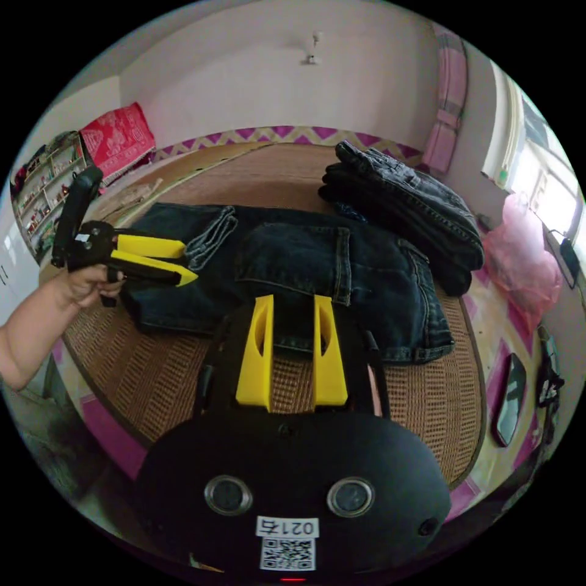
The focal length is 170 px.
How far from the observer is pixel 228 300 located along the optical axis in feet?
0.72

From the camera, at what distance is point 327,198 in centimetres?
39.0

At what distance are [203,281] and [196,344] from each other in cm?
9.2

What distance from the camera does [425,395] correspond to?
17.0 centimetres

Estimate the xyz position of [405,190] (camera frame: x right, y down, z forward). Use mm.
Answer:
(203, -201, 250)

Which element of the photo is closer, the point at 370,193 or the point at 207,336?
the point at 207,336

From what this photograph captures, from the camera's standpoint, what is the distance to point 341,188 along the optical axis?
0.33 metres

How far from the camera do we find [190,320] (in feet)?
0.68

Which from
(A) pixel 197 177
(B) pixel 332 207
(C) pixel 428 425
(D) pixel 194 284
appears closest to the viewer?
(C) pixel 428 425

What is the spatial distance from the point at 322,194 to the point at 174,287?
1.300ft

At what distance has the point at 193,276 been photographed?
23.7 centimetres

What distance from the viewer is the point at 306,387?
18.3cm

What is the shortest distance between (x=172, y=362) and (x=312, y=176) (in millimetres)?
735

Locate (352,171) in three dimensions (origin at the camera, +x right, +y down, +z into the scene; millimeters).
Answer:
(116, -264, 294)

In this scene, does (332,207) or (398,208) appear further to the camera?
(332,207)

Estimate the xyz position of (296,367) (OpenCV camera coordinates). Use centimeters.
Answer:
(0.0, 8.0, 19.6)

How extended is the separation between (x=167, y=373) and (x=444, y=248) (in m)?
0.49

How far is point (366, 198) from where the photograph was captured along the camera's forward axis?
0.984 feet

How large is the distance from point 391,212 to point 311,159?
0.83 meters

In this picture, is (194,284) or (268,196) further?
(268,196)

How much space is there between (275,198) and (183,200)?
331mm

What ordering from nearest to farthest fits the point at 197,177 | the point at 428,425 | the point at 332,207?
the point at 428,425, the point at 332,207, the point at 197,177

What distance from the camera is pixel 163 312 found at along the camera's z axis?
0.20 m
